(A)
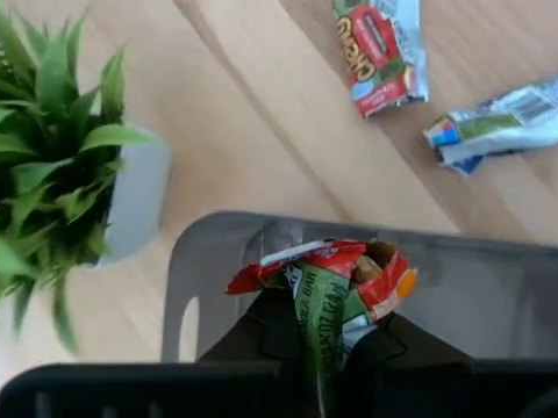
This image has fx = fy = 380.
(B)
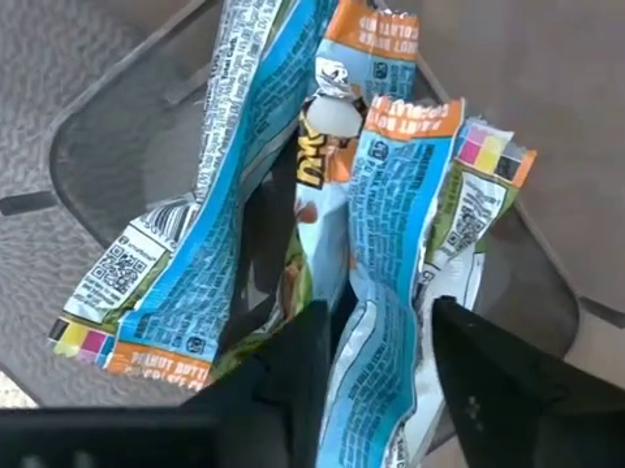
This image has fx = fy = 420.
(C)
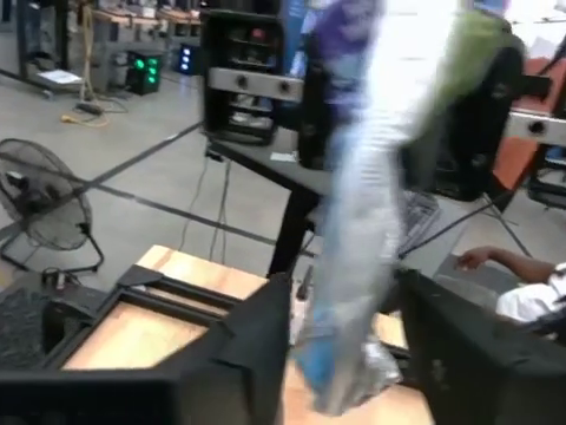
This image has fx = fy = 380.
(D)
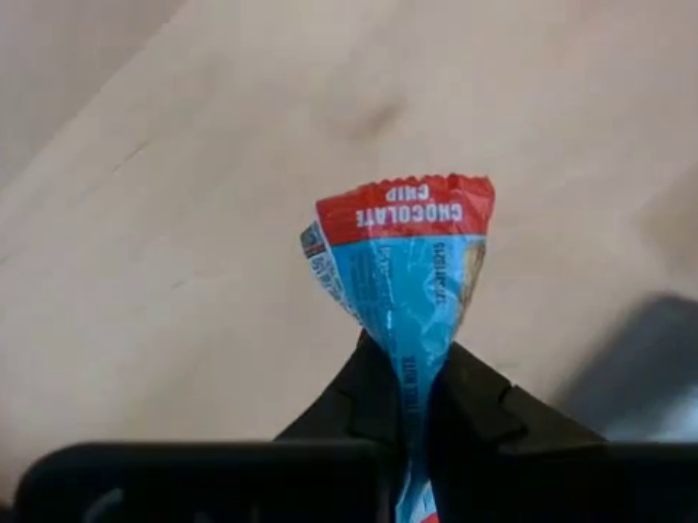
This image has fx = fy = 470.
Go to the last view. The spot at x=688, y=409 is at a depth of 22.2 cm.
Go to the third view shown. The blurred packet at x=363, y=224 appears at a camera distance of 8.4 cm.
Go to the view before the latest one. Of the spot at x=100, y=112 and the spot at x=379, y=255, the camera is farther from the spot at x=100, y=112.
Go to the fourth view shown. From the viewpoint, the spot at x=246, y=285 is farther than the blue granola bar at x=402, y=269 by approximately 10.9 cm.
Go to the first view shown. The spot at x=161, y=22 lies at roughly 22.4 cm from the camera.
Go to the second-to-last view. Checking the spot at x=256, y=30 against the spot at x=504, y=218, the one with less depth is the spot at x=256, y=30.
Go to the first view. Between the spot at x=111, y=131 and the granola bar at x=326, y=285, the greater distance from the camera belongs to the spot at x=111, y=131.
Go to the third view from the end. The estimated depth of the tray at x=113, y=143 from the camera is 14.5 cm.
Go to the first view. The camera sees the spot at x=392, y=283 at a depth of 8.1 cm.
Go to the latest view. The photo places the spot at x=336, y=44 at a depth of 16.6 cm.
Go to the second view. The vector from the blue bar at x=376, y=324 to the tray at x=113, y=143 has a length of 10.7 cm.
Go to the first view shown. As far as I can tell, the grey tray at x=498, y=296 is 19.5 cm from the camera.
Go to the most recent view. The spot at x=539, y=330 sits 22.6 cm from the camera.
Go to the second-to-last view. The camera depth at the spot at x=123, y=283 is 68.1 cm.
